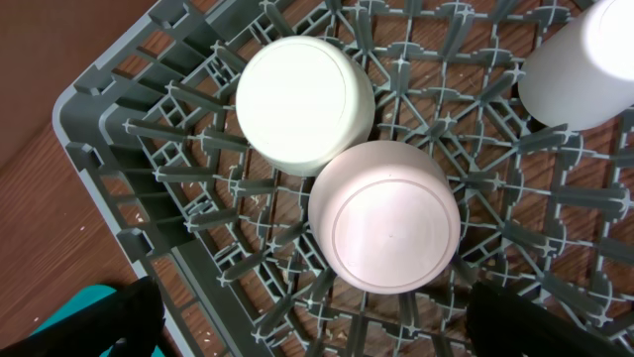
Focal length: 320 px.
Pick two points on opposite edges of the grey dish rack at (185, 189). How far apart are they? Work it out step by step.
Real size ~ 46.6 cm
Opposite edges: (80, 178), (623, 178)
Size in the image = 623 - 80 = 543 px
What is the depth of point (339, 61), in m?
0.234
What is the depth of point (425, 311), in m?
0.307
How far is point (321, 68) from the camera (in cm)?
23.5
